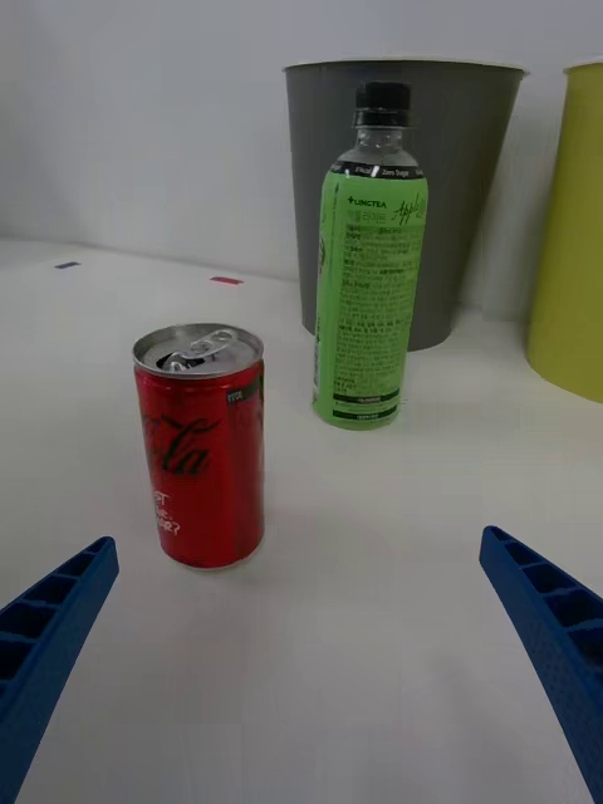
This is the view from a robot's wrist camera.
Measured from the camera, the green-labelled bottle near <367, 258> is 28 centimetres away.
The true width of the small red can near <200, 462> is 5 centimetres.
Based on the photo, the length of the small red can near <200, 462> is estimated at 11 centimetres.
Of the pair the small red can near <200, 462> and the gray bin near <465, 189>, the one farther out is the gray bin.
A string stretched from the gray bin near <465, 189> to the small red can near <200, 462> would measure 33 centimetres.
